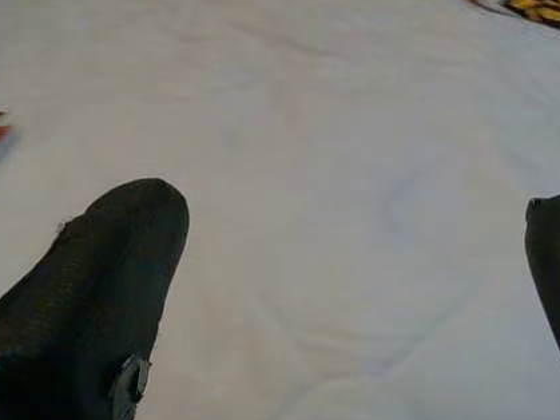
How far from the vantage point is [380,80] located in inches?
20.56

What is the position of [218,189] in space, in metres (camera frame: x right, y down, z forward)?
(-0.049, -0.017, 0.439)

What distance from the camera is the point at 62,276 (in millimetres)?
69

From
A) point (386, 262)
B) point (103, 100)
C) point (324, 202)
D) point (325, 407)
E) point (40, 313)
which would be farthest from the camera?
point (103, 100)

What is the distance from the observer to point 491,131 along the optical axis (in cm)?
43.9

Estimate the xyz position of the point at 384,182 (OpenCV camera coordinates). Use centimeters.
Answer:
(8.0, -2.1, 41.6)

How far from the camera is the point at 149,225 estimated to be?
8.7cm

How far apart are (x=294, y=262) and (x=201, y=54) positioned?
33.9cm

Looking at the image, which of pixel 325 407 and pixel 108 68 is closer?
pixel 325 407

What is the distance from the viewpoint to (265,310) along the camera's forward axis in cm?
35.2

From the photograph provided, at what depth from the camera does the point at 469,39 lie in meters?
0.556

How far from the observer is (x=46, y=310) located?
0.064m

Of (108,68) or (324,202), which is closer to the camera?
(324,202)

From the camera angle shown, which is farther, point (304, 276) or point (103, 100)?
point (103, 100)

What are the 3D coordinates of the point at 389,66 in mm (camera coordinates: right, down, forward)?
(111, -145, 539)

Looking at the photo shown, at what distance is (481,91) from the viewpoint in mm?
482

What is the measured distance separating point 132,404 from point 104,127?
485mm

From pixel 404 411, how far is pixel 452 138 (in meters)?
0.229

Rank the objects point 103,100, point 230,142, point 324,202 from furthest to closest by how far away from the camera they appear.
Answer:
point 103,100
point 230,142
point 324,202

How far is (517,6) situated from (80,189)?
1.607 ft

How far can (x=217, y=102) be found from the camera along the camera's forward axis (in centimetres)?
53.5

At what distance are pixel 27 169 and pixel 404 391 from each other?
14.63 inches

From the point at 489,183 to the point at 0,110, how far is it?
0.491 metres
